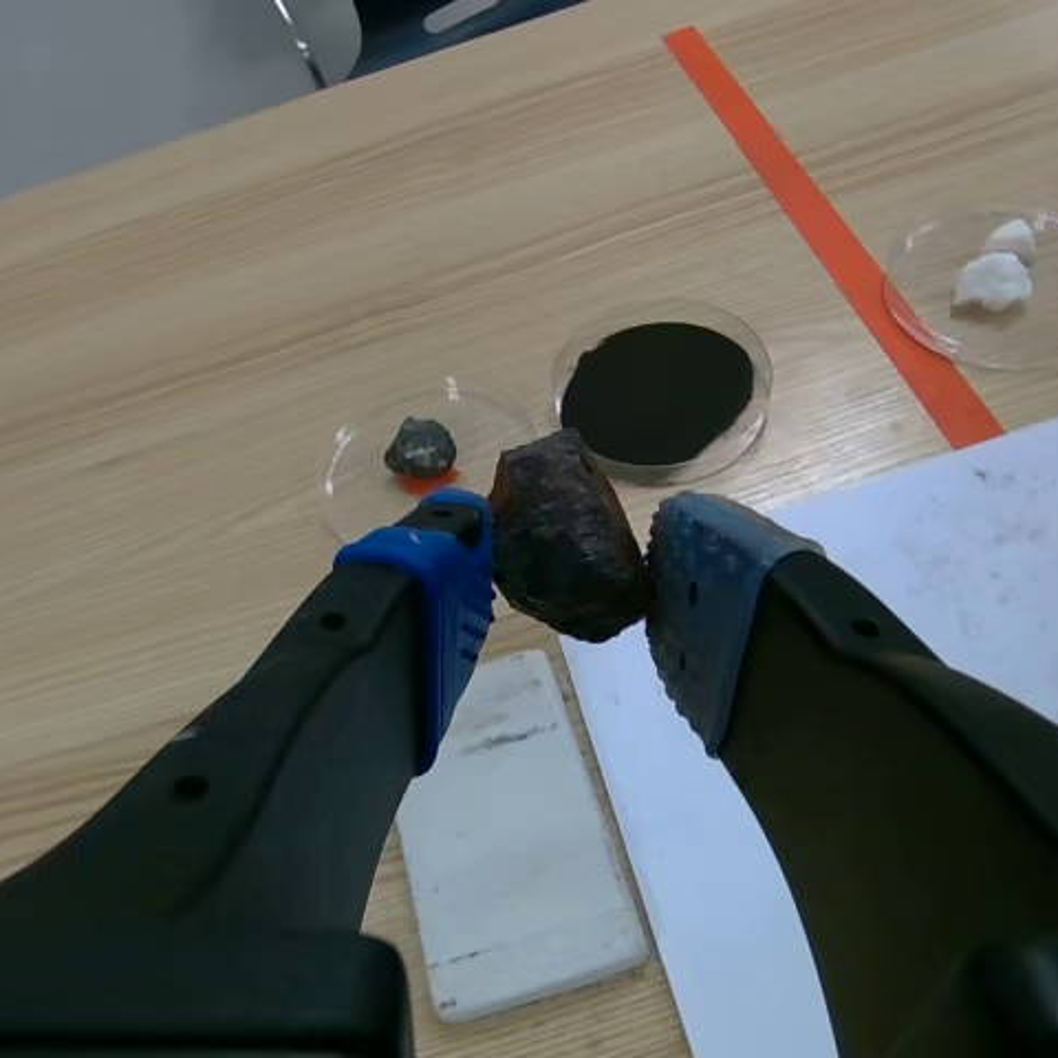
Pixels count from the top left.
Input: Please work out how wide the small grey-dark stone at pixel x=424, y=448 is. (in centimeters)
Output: 2.7 centimeters
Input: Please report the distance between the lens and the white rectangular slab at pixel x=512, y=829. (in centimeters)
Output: 26.4 centimeters
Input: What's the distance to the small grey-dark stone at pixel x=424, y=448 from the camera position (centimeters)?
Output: 34.3 centimeters
